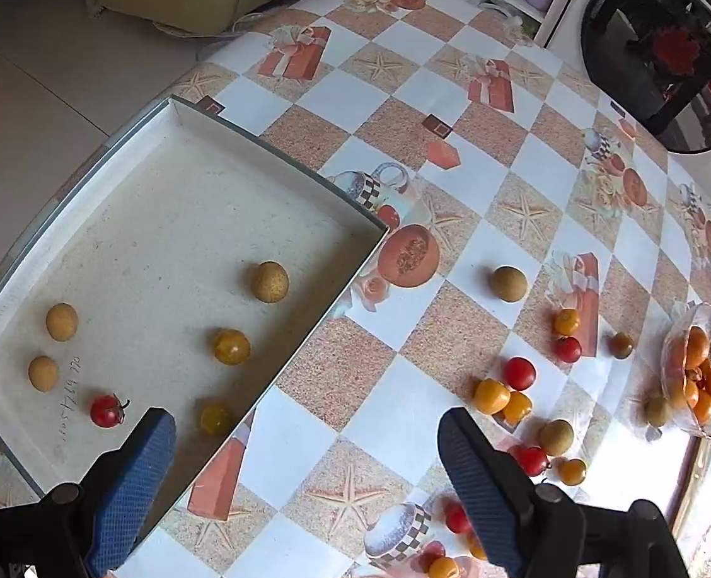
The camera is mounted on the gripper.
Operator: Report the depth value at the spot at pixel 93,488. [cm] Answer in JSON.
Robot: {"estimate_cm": 6.4}
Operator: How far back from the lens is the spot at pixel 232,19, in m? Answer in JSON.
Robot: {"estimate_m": 0.890}
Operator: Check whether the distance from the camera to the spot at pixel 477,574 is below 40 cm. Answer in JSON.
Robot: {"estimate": true}
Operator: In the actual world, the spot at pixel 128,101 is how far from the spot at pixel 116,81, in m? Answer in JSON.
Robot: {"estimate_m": 0.147}
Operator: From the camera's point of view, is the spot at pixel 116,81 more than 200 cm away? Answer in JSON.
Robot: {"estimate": false}
